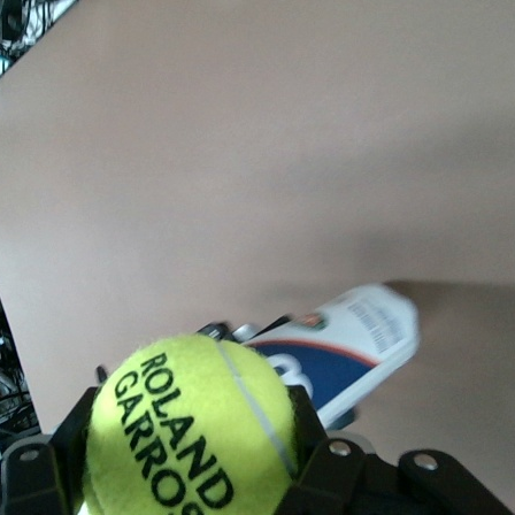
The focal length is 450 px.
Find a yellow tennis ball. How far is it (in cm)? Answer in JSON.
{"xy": [191, 431], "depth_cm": 11.1}
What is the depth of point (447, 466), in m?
0.101
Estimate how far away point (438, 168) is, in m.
0.327
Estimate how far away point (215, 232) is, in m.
0.520
